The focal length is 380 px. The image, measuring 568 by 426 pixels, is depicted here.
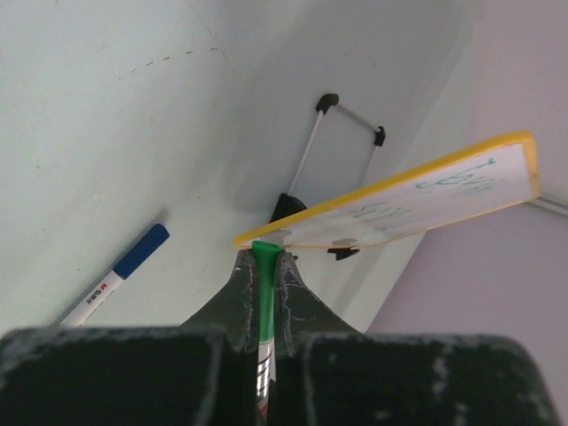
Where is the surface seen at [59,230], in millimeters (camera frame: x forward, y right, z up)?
(206, -124, -10)

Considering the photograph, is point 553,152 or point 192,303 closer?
point 192,303

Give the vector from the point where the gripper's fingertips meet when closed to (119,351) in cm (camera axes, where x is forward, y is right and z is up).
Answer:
(-11.6, -0.9, 0.7)

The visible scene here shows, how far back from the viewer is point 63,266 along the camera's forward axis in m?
0.217

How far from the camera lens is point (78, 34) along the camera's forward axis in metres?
0.174

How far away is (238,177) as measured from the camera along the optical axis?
12.01 inches

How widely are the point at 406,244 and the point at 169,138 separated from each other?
26.36 inches

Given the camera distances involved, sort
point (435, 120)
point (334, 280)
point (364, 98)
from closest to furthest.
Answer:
point (364, 98)
point (334, 280)
point (435, 120)

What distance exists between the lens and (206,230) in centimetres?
30.2

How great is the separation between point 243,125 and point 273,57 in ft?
0.179

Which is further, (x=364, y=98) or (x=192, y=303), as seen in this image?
(x=364, y=98)

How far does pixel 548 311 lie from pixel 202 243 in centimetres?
77.7

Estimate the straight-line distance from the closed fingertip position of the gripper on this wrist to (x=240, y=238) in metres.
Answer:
0.144

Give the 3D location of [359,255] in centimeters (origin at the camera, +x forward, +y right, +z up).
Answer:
(60.0, 11.8, -6.6)

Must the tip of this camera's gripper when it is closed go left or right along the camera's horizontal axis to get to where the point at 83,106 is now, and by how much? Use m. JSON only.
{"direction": "left", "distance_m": 0.096}

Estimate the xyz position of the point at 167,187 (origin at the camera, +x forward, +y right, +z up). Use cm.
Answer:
(25.3, -7.8, 1.7)

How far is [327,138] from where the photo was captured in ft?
1.274

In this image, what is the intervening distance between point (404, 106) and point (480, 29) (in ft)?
0.737

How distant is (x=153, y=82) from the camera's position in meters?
0.215

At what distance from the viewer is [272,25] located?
10.53 inches

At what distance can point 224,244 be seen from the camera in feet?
1.073

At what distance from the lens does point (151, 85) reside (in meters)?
0.214

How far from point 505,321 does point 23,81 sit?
0.892 m

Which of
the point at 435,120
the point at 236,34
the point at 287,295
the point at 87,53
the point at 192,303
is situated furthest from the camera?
the point at 435,120

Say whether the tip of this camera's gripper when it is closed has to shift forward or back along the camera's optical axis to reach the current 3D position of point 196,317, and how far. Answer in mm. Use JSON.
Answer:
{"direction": "back", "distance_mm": 66}

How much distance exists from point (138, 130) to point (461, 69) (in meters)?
0.581
